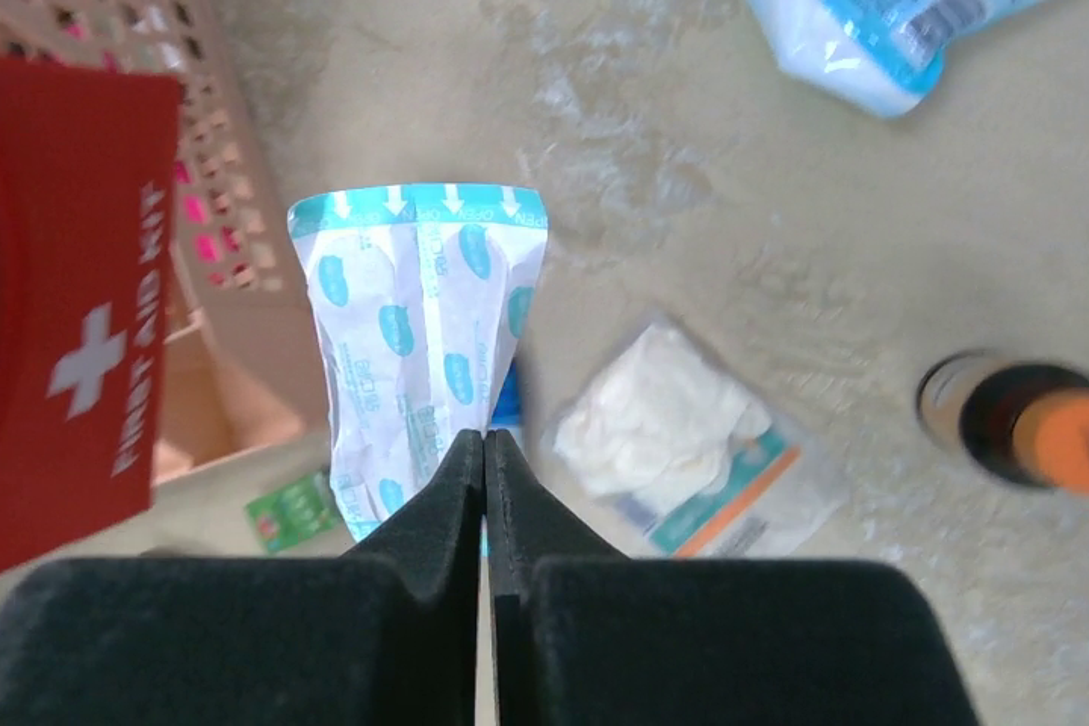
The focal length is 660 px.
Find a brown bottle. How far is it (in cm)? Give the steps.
Pixel: (1020, 415)
Endpoints: (1011, 483), (1034, 361)
Span in pixels = sqrt((1034 - 1011)**2 + (483 - 361)**2) = 124 px
Actual span ~ 4.2 cm
Distance from the camera = focal length * actual span / span in pixels = 660 * 4.2 / 124 = 22.4 cm
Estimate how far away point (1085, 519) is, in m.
0.270
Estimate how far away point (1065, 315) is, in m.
0.265
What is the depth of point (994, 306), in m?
0.273
